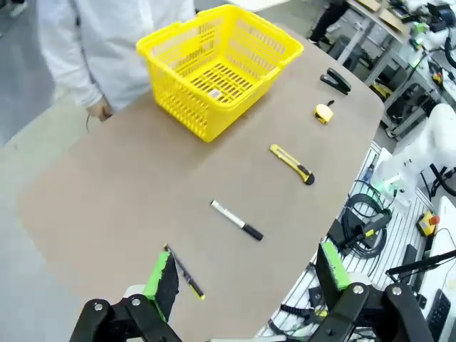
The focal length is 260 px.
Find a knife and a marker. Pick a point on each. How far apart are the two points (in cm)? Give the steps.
Knife: at (291, 162), depth ≈ 65.2 cm
Marker: at (236, 220), depth ≈ 55.7 cm
Gap in the image plane ≈ 19.5 cm
Depth gap = 65.2 - 55.7 = 9.5 cm
Straight-line distance = √(gap in the image plane² + depth gap²) = √(19.5² + 9.5²) = 21.7 cm
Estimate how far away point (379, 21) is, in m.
1.35
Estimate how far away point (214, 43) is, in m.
0.69
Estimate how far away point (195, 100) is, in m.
0.49
